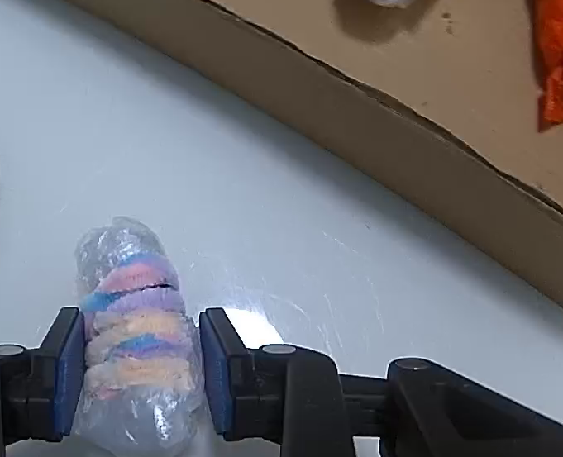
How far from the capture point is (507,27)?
0.200m

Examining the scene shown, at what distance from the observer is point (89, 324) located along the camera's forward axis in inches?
5.01

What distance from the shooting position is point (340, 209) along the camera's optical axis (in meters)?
0.174

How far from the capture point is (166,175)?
0.174 meters

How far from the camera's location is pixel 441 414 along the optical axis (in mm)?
82

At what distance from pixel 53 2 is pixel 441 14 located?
0.130 m

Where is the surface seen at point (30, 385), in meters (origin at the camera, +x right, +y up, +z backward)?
(-0.039, -0.026, -0.094)

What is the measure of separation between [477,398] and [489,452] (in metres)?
0.015

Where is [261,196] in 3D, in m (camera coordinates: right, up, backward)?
(-0.005, 0.009, -0.174)

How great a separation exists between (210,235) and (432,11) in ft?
0.346

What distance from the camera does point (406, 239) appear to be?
0.172 m

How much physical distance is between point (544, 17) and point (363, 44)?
0.064 m

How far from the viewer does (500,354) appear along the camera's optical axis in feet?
0.533

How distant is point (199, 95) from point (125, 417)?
0.102 metres

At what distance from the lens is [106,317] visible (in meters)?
0.126

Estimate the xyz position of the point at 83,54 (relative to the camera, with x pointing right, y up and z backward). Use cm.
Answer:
(-6.0, 5.4, -18.6)

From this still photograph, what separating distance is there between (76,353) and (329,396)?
0.052 meters

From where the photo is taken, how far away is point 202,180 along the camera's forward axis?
17.4 cm
